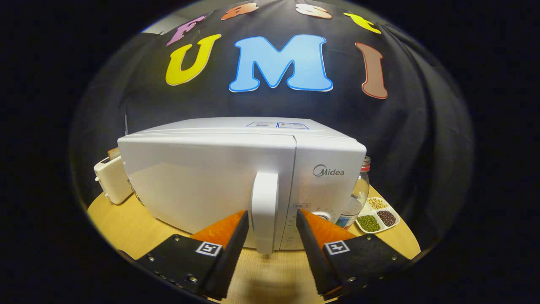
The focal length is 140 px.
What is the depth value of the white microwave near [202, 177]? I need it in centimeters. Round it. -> roughly 12 centimeters
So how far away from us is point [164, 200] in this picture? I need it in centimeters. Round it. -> roughly 16 centimeters
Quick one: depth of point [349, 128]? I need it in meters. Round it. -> roughly 0.42 meters
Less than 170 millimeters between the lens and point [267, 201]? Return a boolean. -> true
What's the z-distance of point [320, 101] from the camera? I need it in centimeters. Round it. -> roughly 40 centimeters
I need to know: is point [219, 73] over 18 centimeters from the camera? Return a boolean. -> true
